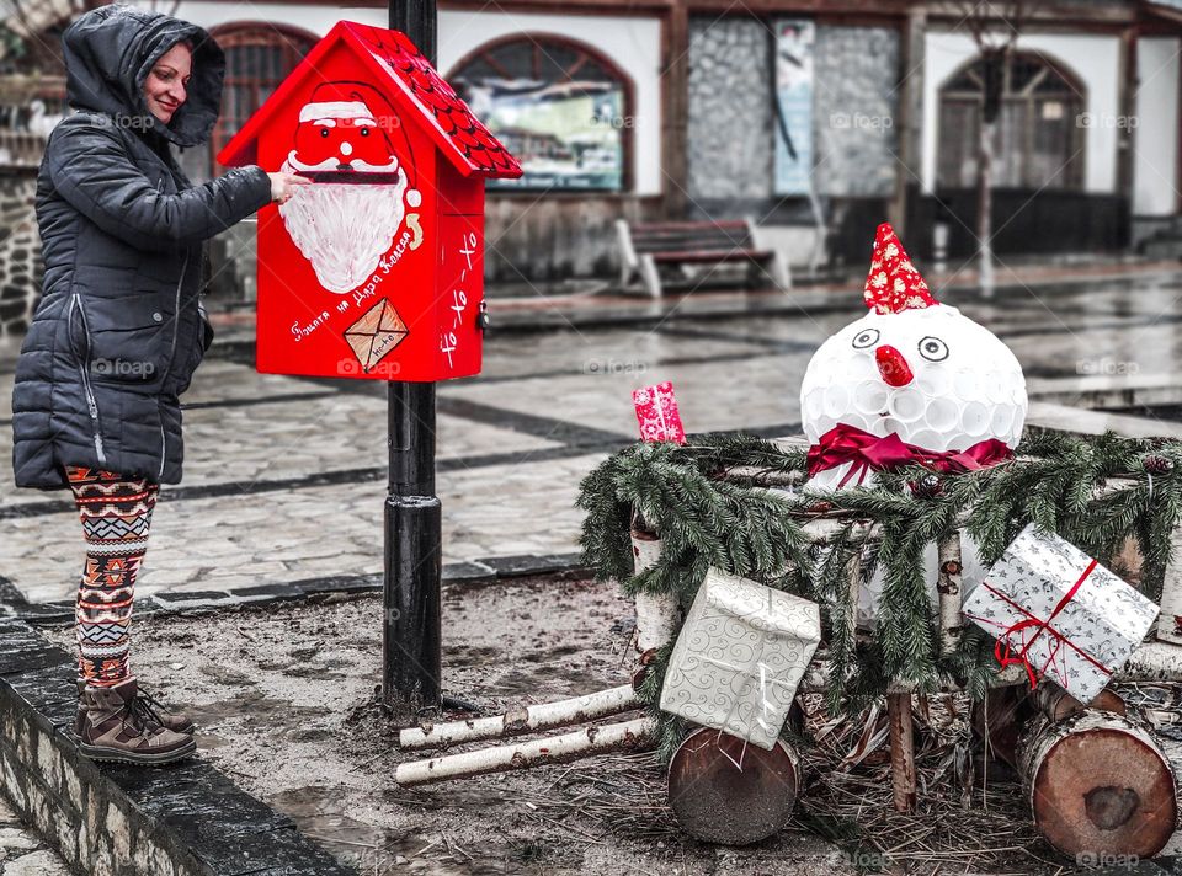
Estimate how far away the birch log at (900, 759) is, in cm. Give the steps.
Opposite edges: (899, 693), (905, 813)
Real size ~ 26.3 cm
Size in the image = sqrt((905 - 899)**2 + (813 - 693)**2) = 120 px
Focal length ~ 1600 px
Depth = focal length * real size / size in the image = 1600 * 26.3 / 120 = 350.7 cm
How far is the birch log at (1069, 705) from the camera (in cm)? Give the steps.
Opposite edges: (1031, 699), (1126, 711)
Real size ~ 20.3 cm
Size in the image = sqrt((1126 - 1031)**2 + (711 - 699)**2) = 96 px
Depth = focal length * real size / size in the image = 1600 * 20.3 / 96 = 338.3 cm
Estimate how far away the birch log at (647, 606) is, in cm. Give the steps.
Opposite edges: (652, 535), (657, 650)
Real size ~ 25.1 cm
Size in the image = sqrt((657 - 652)**2 + (650 - 535)**2) = 115 px
Depth = focal length * real size / size in the image = 1600 * 25.1 / 115 = 349.2 cm
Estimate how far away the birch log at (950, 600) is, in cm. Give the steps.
Opposite edges: (950, 531), (950, 654)
Real size ~ 25.5 cm
Size in the image = 654 - 531 = 123 px
Depth = focal length * real size / size in the image = 1600 * 25.5 / 123 = 331.7 cm
